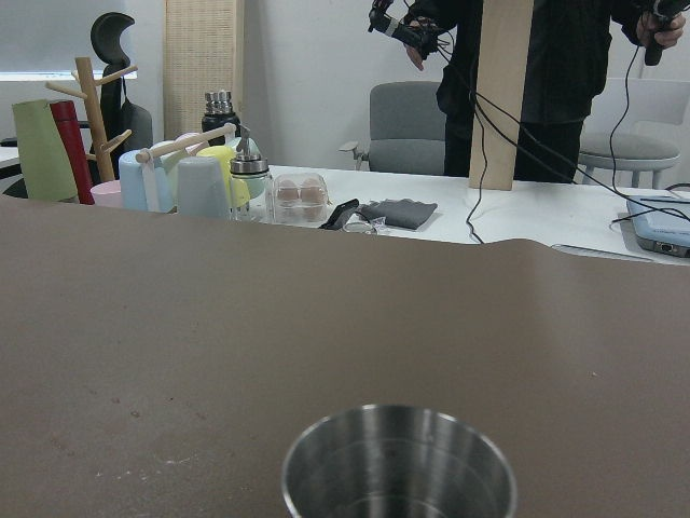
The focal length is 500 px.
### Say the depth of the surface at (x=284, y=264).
510mm, roughly.

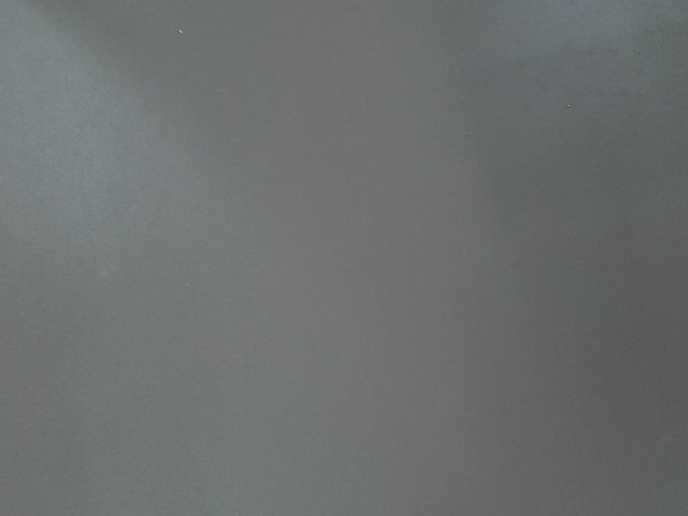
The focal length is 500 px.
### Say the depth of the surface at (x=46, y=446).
414mm, roughly.

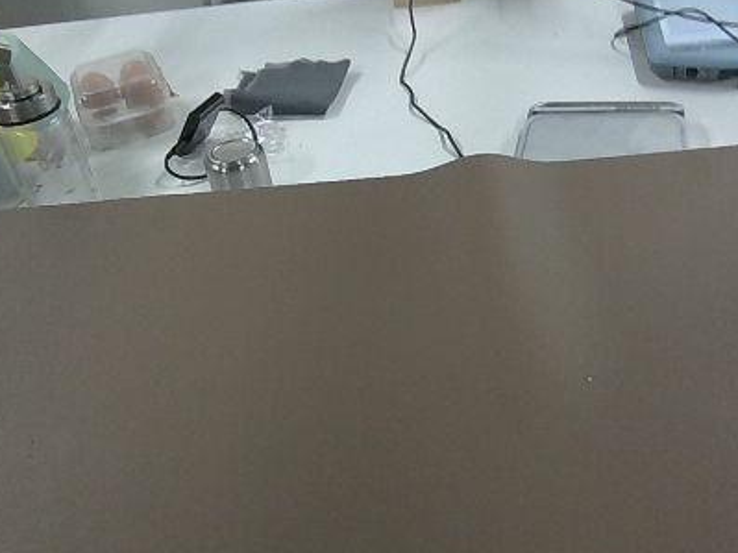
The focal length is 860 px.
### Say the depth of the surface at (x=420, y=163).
826mm, roughly.

